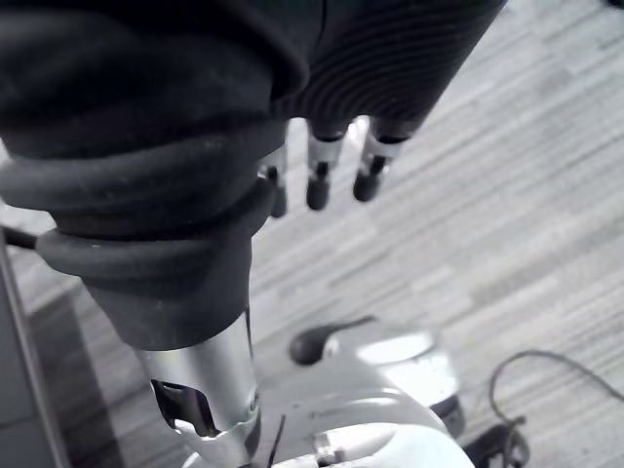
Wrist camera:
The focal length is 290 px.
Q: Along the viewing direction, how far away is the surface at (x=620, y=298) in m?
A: 0.497 meters
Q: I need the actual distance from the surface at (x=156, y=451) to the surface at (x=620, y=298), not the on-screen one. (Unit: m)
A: 0.915 meters
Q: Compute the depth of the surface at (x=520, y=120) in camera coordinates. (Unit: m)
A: 0.590 meters
